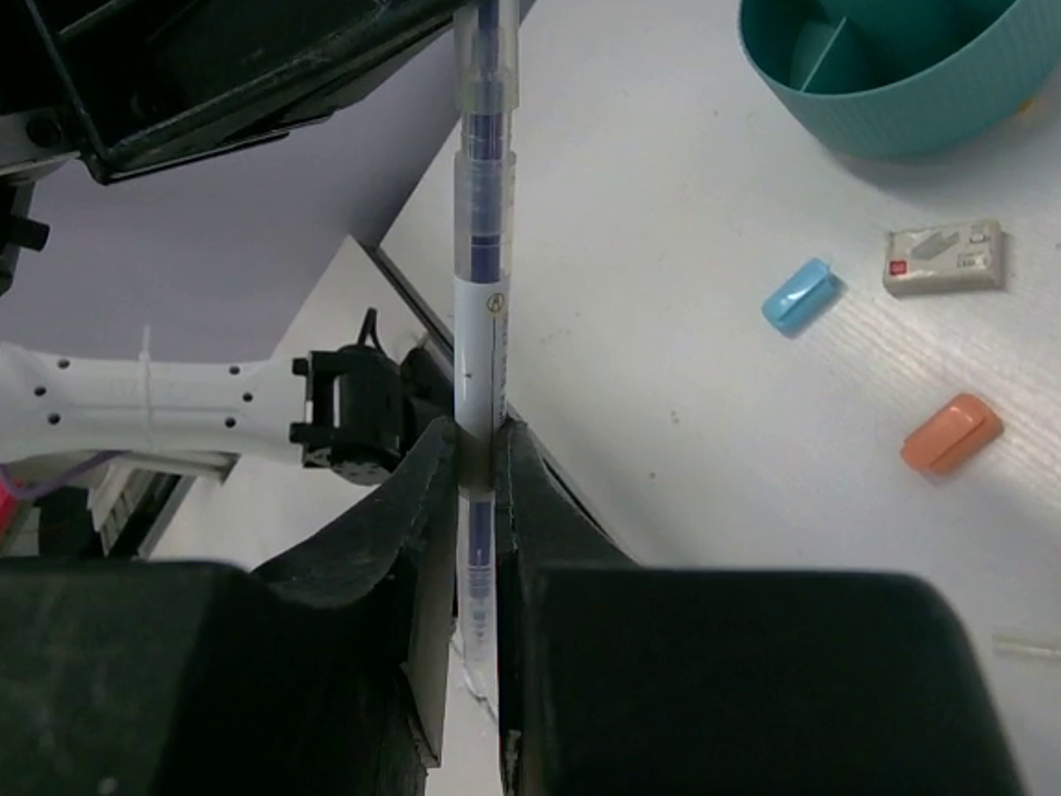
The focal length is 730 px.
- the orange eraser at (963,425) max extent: 4.4 centimetres
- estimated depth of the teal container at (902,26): 35.6 centimetres
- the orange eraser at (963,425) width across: 2.5 centimetres
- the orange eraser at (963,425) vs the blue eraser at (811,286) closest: the orange eraser
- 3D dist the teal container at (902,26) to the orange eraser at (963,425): 19.8 centimetres
